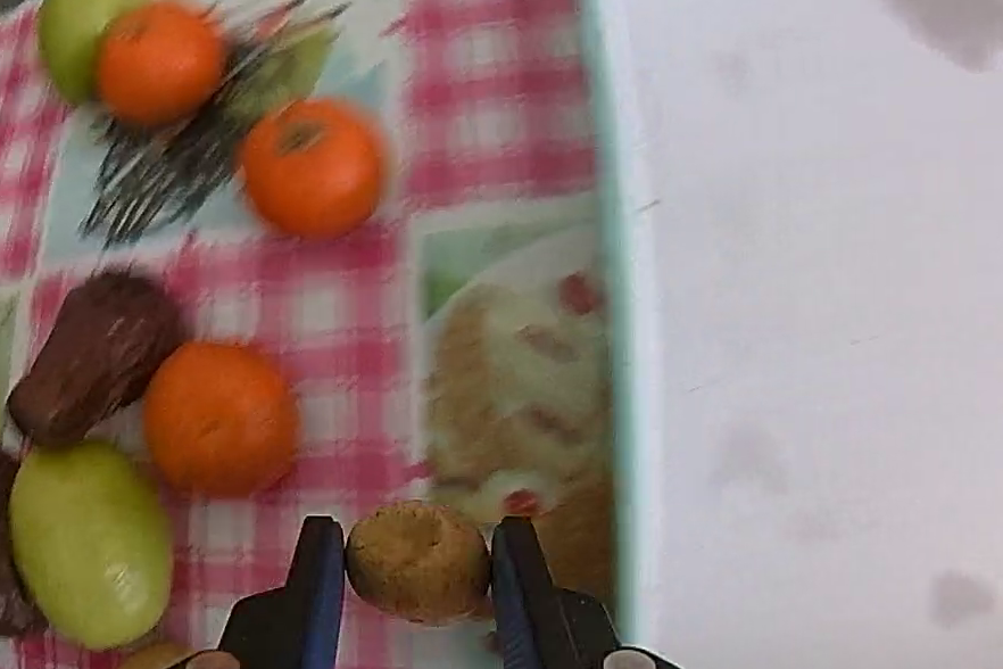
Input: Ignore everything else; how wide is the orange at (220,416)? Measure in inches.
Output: That'd be about 1.3 in.
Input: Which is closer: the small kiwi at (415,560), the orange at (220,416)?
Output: Closer: the small kiwi
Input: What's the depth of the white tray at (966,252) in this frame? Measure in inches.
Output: Estimated at 5.0 in.
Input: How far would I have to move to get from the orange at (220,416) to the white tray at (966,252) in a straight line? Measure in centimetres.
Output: Approximately 17.8 cm.
